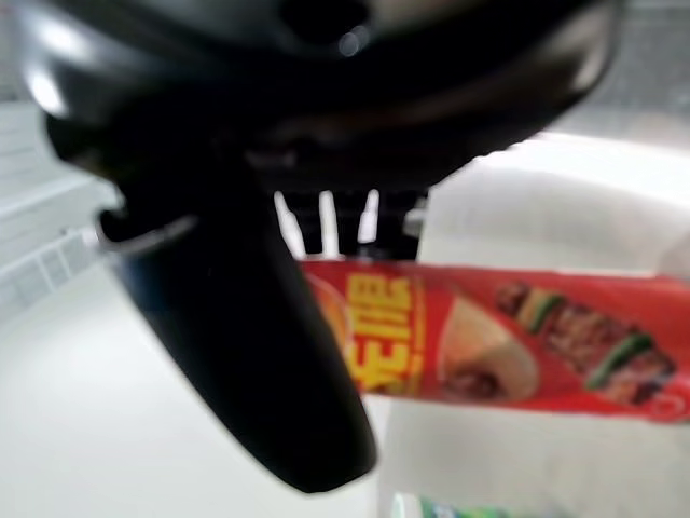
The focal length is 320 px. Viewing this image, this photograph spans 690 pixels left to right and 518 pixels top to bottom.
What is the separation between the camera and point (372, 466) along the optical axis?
0.08m

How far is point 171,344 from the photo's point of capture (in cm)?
6.1

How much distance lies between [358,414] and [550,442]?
233 millimetres

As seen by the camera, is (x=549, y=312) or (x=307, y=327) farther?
(x=549, y=312)

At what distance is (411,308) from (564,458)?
190 millimetres

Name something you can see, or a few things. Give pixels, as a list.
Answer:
- can (516, 344)

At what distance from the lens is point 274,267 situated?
6.2cm

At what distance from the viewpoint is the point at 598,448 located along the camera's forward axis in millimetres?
182

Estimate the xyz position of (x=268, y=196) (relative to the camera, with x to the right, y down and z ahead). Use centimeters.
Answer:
(-1.4, -1.4, 6.2)

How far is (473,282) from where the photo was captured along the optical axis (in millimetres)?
123

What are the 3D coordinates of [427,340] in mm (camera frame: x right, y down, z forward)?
(31, 26, 120)

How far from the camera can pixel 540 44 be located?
0.04 meters

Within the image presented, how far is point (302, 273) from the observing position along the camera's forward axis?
6.8 cm

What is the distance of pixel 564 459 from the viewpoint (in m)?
0.21

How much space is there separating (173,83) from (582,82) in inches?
2.39

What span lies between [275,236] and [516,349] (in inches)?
3.96

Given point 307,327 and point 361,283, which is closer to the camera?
point 307,327
